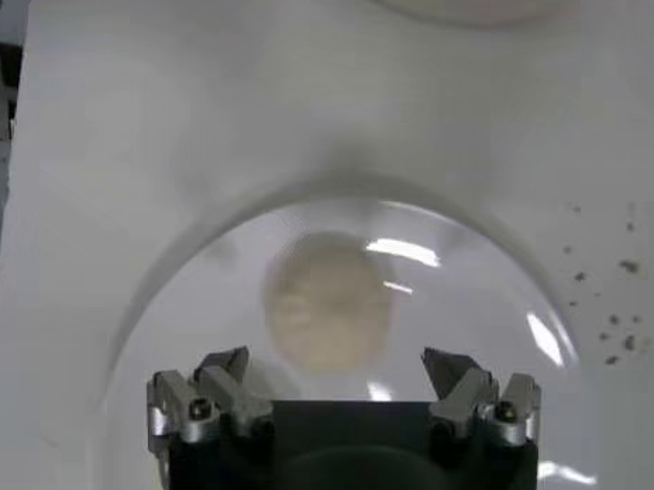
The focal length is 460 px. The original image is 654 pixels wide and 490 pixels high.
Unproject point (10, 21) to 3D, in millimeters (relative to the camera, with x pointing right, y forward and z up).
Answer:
(-558, 795, 394)

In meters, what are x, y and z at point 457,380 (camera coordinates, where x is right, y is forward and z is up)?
(0.053, 0.188, -0.055)

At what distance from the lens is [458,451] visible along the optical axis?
144mm

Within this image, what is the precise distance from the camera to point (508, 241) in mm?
340

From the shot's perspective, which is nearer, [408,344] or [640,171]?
[408,344]

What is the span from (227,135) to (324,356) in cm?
16.5

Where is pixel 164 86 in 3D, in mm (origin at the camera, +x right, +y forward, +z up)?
(-114, 319, 110)

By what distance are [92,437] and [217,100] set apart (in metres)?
0.24

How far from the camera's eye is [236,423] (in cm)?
14.8

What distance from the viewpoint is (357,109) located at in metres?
0.34

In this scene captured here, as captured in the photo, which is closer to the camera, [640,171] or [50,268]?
[50,268]

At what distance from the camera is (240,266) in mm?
296

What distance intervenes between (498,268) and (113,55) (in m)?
0.30

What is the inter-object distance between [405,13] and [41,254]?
30.9cm

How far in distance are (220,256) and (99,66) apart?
0.526 feet

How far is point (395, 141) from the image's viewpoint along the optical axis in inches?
13.24

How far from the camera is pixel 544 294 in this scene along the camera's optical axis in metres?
0.34

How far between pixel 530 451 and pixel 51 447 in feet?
0.93

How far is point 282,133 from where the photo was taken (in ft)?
1.07

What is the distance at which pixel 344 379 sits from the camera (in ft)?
1.02

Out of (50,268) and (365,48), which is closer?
(50,268)
